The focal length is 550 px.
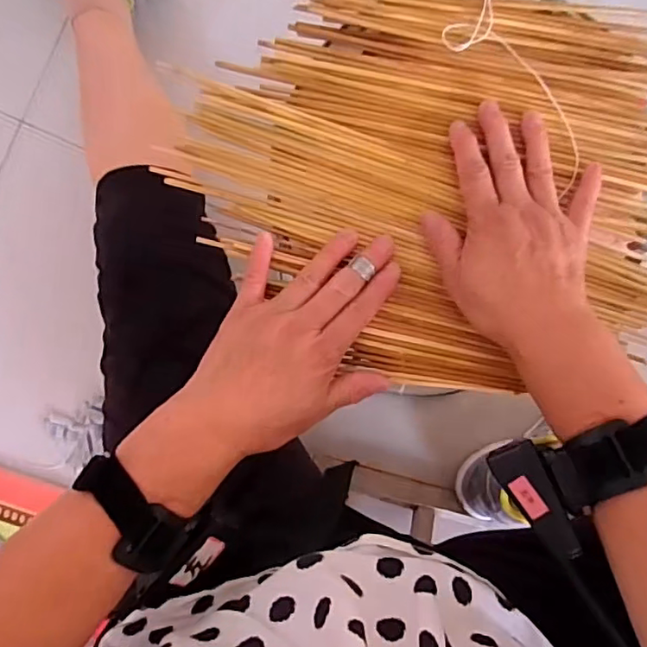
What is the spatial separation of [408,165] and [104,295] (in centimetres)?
30.5

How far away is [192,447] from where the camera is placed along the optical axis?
0.323 metres

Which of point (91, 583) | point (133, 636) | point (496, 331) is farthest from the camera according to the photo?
point (133, 636)

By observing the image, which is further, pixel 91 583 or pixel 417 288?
pixel 417 288

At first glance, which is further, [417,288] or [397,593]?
[417,288]

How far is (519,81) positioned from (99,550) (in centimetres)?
39.3

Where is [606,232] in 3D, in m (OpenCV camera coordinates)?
(0.202, -0.064, 0.384)

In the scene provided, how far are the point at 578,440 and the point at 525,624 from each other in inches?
5.21

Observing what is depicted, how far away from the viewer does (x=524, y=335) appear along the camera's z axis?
1.068 ft

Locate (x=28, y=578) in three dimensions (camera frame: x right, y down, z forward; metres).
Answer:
(-0.151, 0.132, 0.291)

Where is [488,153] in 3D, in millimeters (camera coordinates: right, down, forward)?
(114, -116, 377)

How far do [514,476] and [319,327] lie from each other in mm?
152

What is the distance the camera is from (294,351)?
1.160 feet

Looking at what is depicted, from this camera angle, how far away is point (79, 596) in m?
0.295

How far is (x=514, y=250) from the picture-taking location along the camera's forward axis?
0.344 m

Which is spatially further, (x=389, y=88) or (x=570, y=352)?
(x=389, y=88)

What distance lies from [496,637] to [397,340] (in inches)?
7.61

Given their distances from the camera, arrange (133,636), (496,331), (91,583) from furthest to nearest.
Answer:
(133,636) → (496,331) → (91,583)

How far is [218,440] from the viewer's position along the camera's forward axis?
12.94 inches

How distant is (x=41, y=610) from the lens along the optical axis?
0.932 ft

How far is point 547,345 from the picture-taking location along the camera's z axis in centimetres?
31.6

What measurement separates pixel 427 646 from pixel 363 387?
158 millimetres

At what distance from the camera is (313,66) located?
39.3 cm
